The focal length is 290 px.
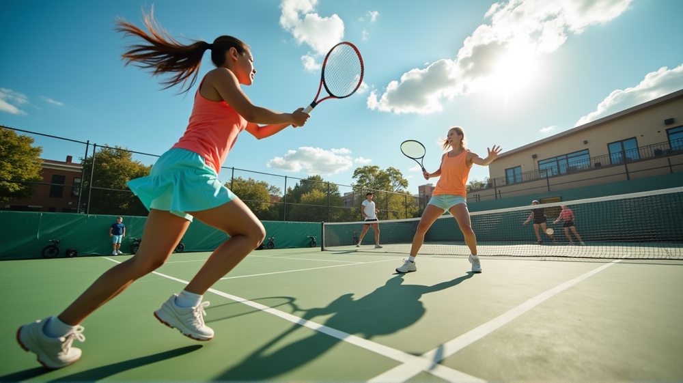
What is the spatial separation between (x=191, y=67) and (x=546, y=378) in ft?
8.83

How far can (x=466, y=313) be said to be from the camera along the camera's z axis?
209cm

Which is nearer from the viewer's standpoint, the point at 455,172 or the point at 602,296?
the point at 602,296

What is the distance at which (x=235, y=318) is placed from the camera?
6.83ft

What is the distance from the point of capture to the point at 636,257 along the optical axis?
18.3 feet

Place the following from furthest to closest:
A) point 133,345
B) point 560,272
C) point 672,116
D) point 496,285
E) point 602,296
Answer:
point 672,116
point 560,272
point 496,285
point 602,296
point 133,345

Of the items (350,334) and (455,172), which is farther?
(455,172)

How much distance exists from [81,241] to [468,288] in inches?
471

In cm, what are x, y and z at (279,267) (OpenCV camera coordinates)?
(-111, 137, 525)

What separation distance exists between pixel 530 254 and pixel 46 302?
895 cm

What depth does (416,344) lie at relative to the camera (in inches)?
59.9

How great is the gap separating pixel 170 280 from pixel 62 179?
133 ft

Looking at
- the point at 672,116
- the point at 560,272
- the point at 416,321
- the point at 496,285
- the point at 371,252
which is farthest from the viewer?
the point at 672,116

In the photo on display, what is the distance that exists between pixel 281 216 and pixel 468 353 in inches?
794

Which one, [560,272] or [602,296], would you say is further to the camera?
[560,272]

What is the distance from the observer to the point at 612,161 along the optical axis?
19.3 metres

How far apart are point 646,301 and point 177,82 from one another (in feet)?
12.9

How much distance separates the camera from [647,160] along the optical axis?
1728cm

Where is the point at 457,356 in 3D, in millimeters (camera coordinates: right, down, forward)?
(542, 769, 1366)

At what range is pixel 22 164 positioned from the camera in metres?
22.5

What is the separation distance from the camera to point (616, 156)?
19234 mm

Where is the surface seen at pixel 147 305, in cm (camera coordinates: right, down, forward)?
(-167, 98, 253)

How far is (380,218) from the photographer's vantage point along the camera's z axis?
22609 millimetres
